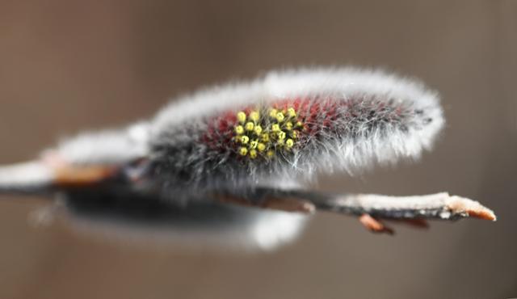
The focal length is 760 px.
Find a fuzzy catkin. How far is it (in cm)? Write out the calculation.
Position in the image: (321, 141)
Edge pixels: (151, 149), (439, 107)
Apparent size = √((439 - 151)² + (149 - 107)²) = 291 px
Real size ≈ 2.9 cm
Distance = focal length × real size / apparent size = 760 × 2.9 / 291 = 7.6 cm
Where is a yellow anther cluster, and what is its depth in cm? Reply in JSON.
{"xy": [266, 132], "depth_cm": 7.3}
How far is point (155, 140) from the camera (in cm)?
8.4
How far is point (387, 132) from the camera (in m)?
0.073
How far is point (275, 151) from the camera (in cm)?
7.3
